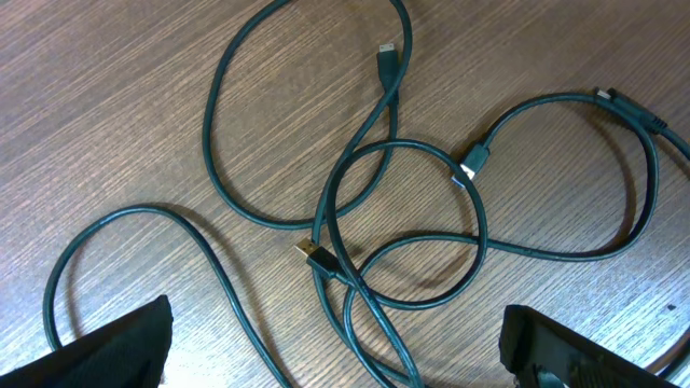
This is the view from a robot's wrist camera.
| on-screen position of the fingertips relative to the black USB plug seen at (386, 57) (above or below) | below |
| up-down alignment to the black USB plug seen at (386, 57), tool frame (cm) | 6 up |
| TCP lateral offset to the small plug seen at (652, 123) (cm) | 22 to the right |
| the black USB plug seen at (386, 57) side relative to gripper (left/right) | right |
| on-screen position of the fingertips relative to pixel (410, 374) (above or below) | above |
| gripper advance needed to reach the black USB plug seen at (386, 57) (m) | 0.20 |
